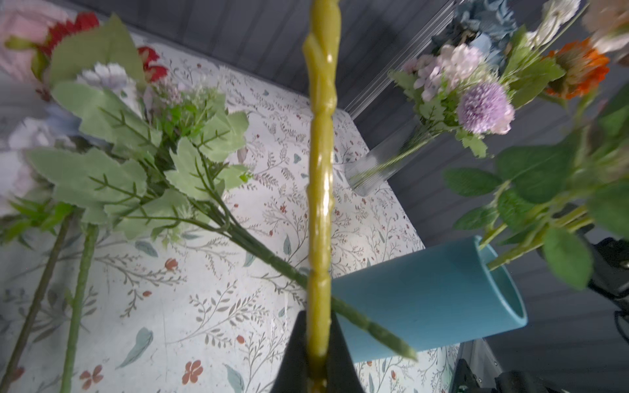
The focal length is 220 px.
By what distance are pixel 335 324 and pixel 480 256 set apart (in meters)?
0.16

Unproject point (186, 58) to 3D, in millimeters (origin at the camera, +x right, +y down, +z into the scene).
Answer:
(-222, -224, 381)

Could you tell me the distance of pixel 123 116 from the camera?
0.16 m

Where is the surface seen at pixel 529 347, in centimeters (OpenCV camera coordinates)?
(58.1, 38.1, 59.3)

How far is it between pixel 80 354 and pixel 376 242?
463 millimetres

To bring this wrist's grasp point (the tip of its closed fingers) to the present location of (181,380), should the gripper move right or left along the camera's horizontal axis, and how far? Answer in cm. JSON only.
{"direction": "left", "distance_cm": 11.3}

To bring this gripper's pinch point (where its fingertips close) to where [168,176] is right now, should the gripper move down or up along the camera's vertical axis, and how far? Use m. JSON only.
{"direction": "up", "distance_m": 0.064}

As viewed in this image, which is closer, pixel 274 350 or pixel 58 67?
pixel 58 67

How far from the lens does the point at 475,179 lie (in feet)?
0.53

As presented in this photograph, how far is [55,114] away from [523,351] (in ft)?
3.26

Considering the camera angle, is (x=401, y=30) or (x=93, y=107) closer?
(x=93, y=107)

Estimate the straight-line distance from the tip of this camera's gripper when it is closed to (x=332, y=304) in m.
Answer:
0.02

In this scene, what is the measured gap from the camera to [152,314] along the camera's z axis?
196 mm

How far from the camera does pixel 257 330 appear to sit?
248 mm

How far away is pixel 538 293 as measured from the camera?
571mm

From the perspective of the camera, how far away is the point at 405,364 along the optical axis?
0.38 metres

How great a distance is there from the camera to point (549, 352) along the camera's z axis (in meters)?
0.57

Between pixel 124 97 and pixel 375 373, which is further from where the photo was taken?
pixel 375 373

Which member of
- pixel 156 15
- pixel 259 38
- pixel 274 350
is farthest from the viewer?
pixel 259 38

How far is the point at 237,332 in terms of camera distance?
9.19 inches

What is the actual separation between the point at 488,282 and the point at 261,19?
535mm

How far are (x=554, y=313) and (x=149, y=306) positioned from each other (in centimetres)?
85.5

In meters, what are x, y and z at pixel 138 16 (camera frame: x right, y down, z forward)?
(-0.284, -0.272, 0.354)

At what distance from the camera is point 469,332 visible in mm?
180

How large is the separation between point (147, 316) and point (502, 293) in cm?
31.9

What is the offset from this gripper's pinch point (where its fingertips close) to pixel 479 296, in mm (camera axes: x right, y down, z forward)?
(127, 21, 74)

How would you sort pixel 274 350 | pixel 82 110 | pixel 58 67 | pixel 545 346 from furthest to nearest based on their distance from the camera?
pixel 545 346, pixel 274 350, pixel 58 67, pixel 82 110
